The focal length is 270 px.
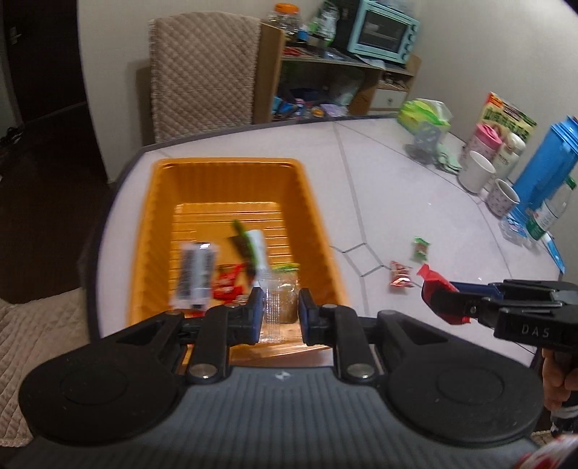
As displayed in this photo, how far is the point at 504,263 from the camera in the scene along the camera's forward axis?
43.2cm

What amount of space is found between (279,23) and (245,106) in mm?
420

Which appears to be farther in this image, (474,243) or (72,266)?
(72,266)

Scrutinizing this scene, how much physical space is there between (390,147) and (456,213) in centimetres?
23.7

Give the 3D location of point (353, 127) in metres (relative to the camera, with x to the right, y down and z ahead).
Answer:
(0.188, -0.266, 0.657)

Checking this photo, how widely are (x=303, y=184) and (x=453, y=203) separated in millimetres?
399

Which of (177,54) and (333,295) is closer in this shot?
(333,295)

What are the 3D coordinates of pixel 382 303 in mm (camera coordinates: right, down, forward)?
(136, 103, 339)

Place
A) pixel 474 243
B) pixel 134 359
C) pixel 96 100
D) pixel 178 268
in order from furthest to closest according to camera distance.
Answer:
pixel 96 100, pixel 474 243, pixel 178 268, pixel 134 359

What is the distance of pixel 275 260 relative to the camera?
0.35 metres

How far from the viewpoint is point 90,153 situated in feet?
4.90

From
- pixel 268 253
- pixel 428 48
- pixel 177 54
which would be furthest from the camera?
pixel 428 48

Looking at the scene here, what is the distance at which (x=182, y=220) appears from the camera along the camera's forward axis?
0.37 m

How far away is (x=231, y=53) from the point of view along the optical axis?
0.90 meters

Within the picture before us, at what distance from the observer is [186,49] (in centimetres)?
80.1

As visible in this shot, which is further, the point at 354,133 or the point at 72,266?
the point at 72,266

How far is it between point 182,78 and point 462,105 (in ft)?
4.35

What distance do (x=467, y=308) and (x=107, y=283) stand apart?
386 millimetres

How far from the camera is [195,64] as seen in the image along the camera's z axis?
0.86 m

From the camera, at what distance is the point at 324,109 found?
1.25m

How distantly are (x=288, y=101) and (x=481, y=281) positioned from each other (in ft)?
3.65

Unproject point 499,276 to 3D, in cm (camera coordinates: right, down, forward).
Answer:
(44.0, 9.8, 40.8)

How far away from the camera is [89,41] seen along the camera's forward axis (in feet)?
2.29
